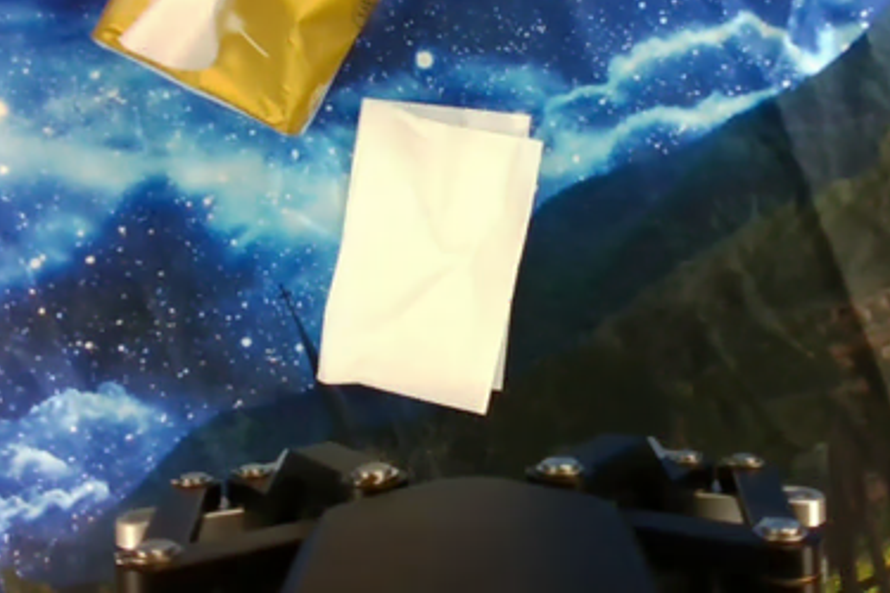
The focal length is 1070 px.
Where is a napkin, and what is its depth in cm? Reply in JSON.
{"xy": [447, 157], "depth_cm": 49.3}
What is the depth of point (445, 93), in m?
0.495
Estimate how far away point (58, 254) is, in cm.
48.5
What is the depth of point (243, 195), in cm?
49.0
